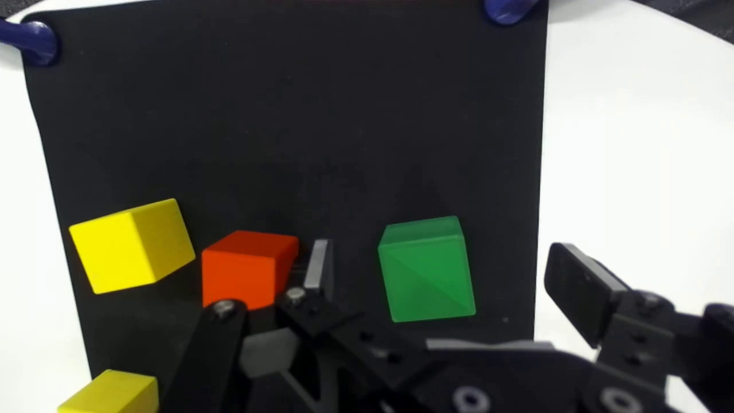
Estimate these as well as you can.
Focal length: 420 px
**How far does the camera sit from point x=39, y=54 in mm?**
about 299 mm

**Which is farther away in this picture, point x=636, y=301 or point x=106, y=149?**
point x=106, y=149

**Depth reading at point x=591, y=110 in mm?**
about 261 mm

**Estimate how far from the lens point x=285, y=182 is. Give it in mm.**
about 300 mm

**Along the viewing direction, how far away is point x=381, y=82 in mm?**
about 274 mm

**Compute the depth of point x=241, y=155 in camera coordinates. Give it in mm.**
about 300 mm

